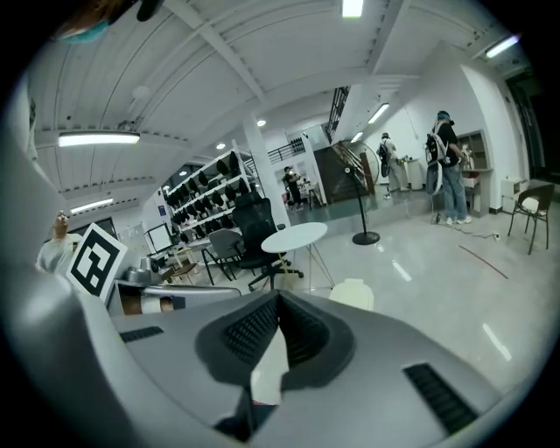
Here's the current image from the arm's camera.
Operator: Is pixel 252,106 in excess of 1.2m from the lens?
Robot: yep
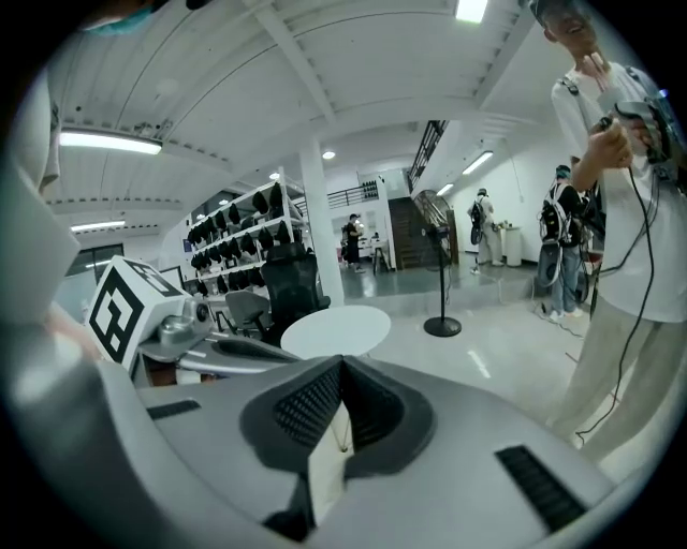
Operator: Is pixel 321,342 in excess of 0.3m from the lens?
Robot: yep
